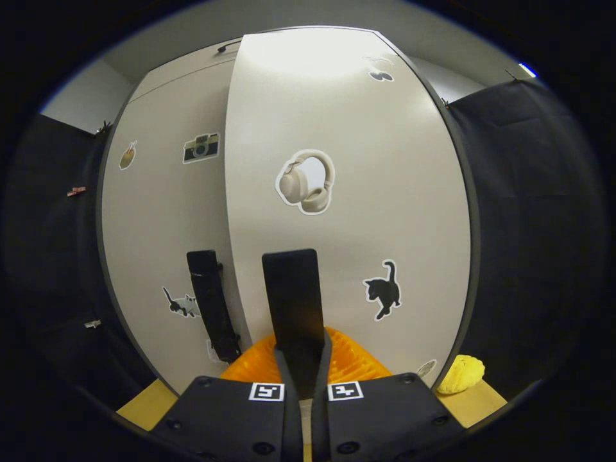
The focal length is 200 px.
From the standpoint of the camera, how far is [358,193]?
14.8 cm

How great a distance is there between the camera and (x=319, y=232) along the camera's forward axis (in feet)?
0.47

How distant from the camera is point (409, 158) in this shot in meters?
0.15

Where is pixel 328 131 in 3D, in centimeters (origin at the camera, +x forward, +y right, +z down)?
(14.2, 1.7, -9.6)

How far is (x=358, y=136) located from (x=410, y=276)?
151 millimetres

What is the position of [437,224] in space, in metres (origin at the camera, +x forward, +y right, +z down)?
(0.162, 0.130, -0.010)

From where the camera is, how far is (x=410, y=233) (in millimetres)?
158

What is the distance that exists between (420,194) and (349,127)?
0.10 metres

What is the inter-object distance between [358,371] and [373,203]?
137 mm

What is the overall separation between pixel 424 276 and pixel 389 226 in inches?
2.91

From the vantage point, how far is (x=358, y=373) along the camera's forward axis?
0.07 metres

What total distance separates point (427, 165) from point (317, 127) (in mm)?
117

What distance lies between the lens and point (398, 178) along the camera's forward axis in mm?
153

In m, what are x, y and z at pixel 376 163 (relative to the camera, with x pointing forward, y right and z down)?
(0.149, 0.058, -0.067)

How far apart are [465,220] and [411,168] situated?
4.09 inches

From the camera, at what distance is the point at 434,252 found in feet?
0.54

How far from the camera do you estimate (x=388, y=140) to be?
0.492ft

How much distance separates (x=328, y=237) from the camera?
0.480ft
